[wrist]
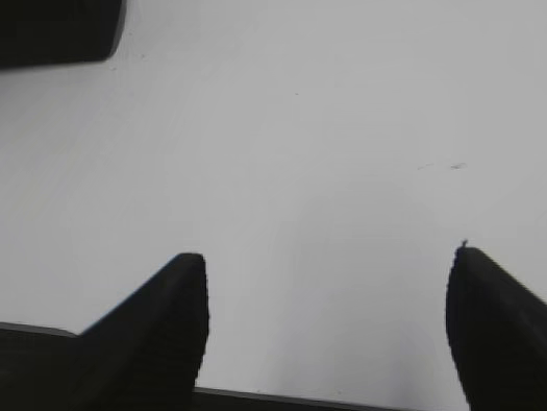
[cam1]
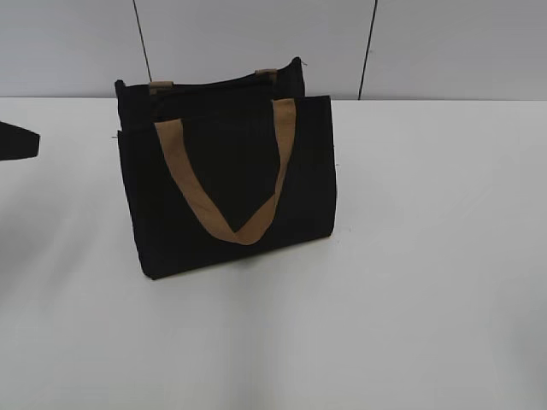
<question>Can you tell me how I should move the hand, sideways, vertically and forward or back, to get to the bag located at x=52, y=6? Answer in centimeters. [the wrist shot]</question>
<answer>left 19.7 centimeters, then up 3.6 centimeters, then forward 30.2 centimeters</answer>
